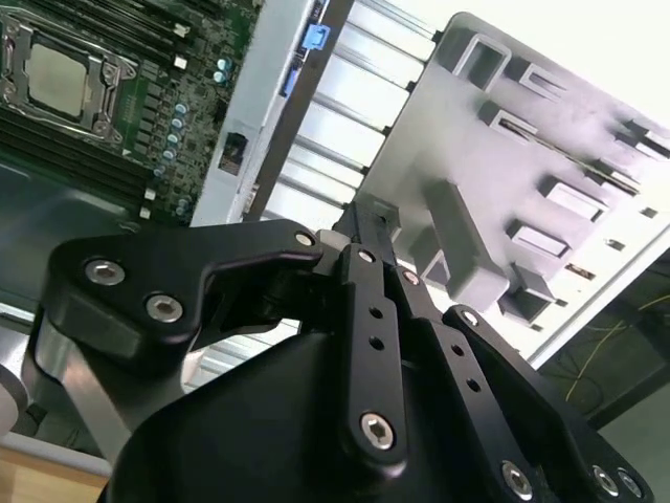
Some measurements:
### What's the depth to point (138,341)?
7 cm.

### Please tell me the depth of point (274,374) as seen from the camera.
8 cm.

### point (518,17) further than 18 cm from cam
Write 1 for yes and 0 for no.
1

